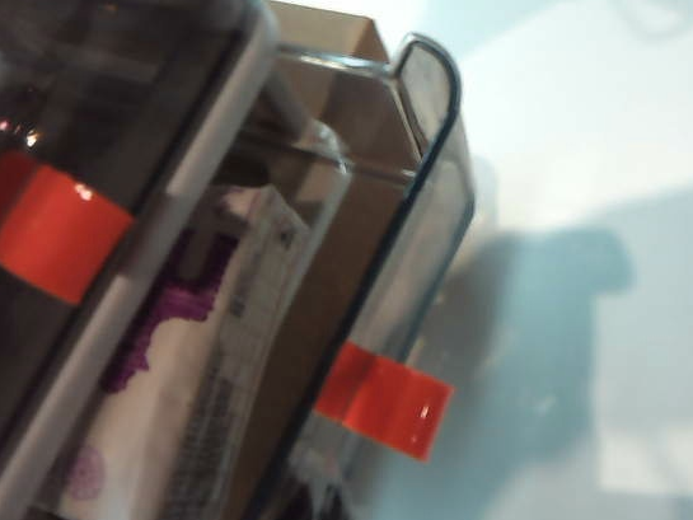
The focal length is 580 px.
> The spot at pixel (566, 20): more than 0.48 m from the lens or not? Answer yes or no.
no
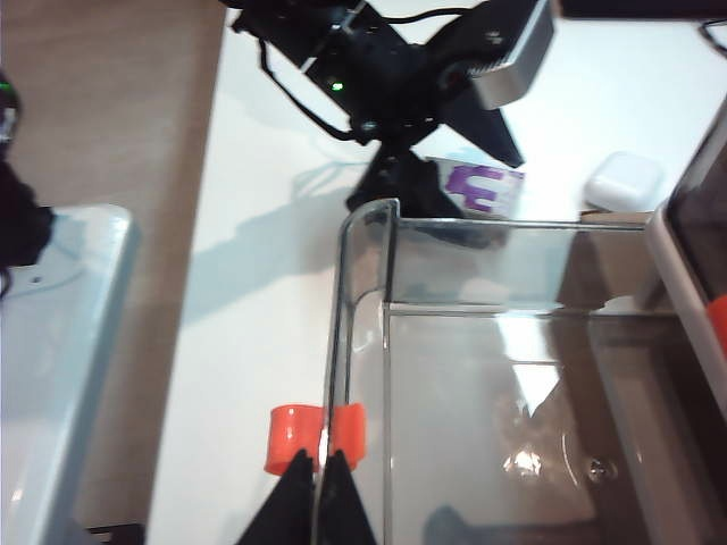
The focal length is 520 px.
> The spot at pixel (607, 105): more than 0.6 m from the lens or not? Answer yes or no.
no
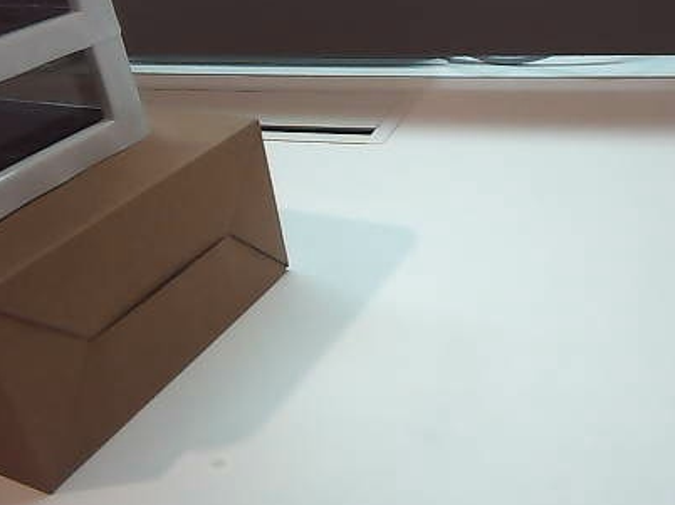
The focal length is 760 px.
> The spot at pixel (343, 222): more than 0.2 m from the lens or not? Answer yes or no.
yes
